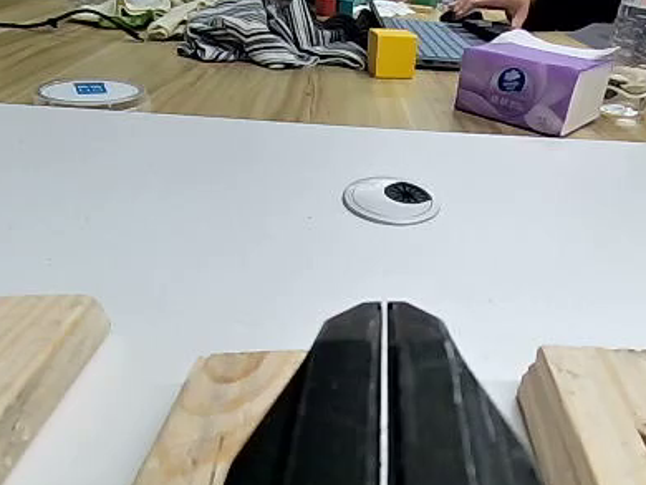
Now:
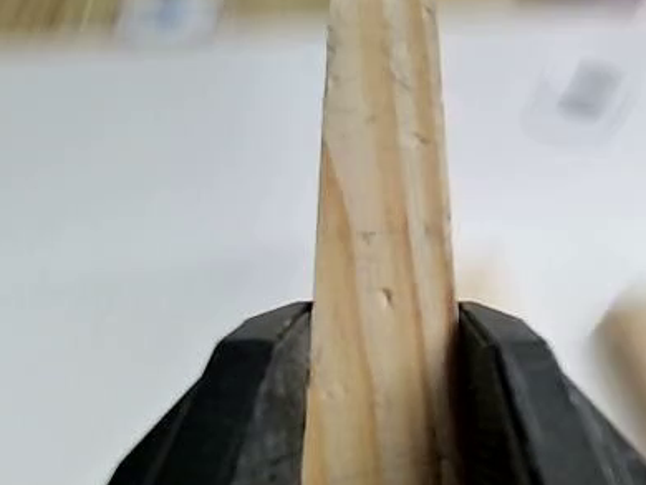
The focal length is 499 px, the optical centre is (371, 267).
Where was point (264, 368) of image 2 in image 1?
on the gripper
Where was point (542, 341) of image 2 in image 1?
on the gripper
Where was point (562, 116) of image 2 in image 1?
[383, 214]
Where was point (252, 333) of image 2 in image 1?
on the gripper
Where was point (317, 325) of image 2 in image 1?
moved
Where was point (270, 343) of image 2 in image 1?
on the gripper
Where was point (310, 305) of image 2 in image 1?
on the gripper
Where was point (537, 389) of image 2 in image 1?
on the gripper
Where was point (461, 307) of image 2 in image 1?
on the gripper
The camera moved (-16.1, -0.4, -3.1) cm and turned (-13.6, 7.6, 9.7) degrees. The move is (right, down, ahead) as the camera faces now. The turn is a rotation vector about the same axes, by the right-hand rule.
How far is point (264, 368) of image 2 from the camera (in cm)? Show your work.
Match in image 1: it moves with the camera, so can't triangulate
Estimated depth: about 7.0 cm
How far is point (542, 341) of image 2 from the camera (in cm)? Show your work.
Match in image 1: it moves with the camera, so can't triangulate
Estimated depth: about 7.6 cm
